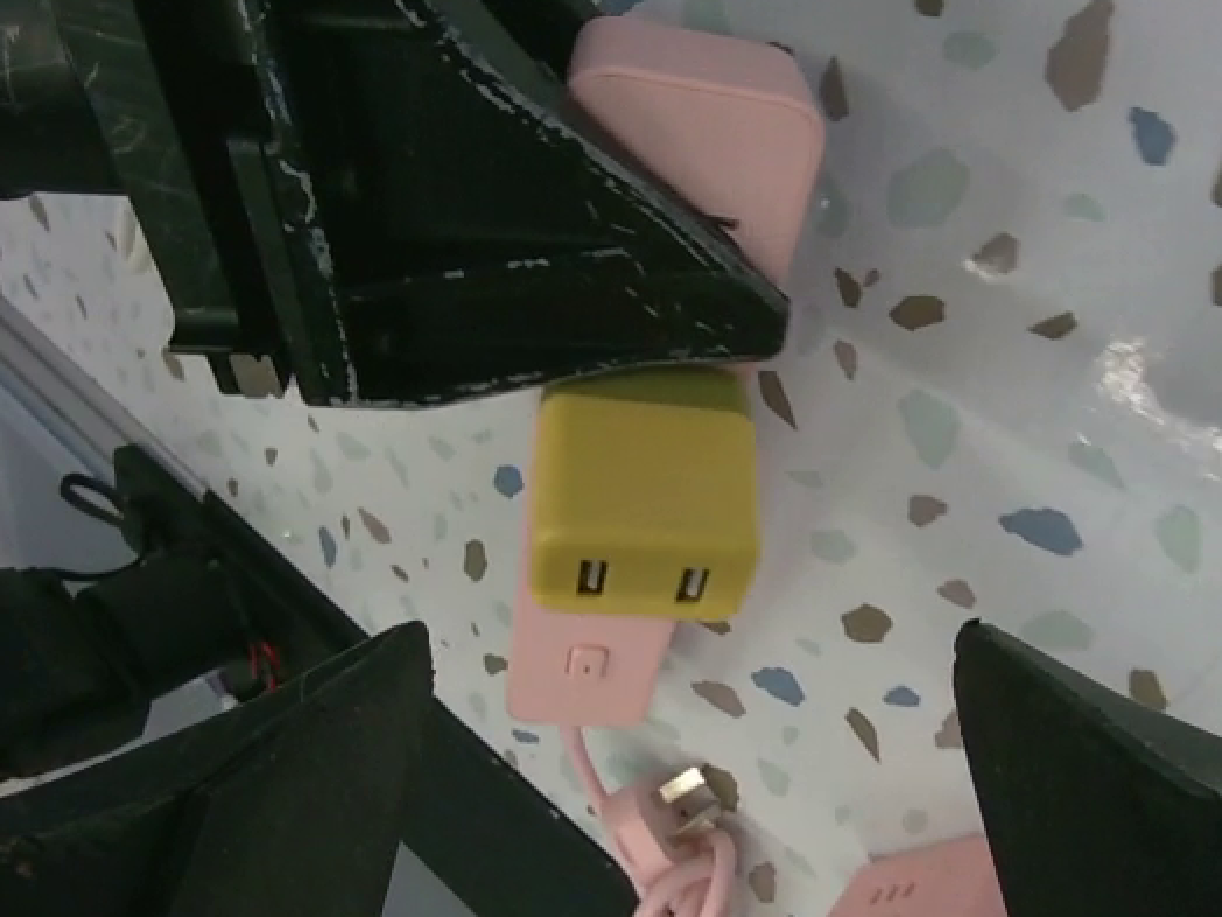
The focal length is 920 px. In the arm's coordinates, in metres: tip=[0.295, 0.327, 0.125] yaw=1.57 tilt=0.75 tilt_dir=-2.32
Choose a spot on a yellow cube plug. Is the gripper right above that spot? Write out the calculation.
Yellow cube plug: at (642, 467)
Going straight down, the gripper lands at: (744, 606)
Error right in the image: about -0.020 m
Error up in the image: about 0.023 m
Image right, in the arm's axes = (cos(yaw), sin(yaw)) = (cos(1.57), sin(1.57)) = (0.001, 1.000)
Image up, in the arm's axes = (-sin(yaw), cos(yaw)) = (-1.000, 0.001)
Move = error right * image right + error up * image up = -0.020 * (0.001, 1.000) + 0.023 * (-1.000, 0.001) = (-0.023, -0.020) m
Goal = tip + move = (0.295, 0.327) + (-0.023, -0.020) = (0.272, 0.307) m
Distance to move = sqrt((-0.023)^2 + (-0.020)^2) = 0.030 m
Lined up (within 0.02 m)? 0.030 >= 0.02, so no
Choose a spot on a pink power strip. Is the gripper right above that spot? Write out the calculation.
Pink power strip: at (714, 110)
Going straight down, the gripper lands at: (744, 606)
Error right in the image: about -0.014 m
Error up in the image: about 0.081 m
Image right, in the arm's axes = (cos(yaw), sin(yaw)) = (cos(1.57), sin(1.57)) = (0.001, 1.000)
Image up, in the arm's axes = (-sin(yaw), cos(yaw)) = (-1.000, 0.001)
Move = error right * image right + error up * image up = -0.014 * (0.001, 1.000) + 0.081 * (-1.000, 0.001) = (-0.081, -0.014) m
Goal = tip + move = (0.295, 0.327) + (-0.081, -0.014) = (0.214, 0.313) m
Distance to move = sqrt((-0.081)^2 + (-0.014)^2) = 0.082 m
Lined up (within 0.02 m)? 0.082 >= 0.02, so no
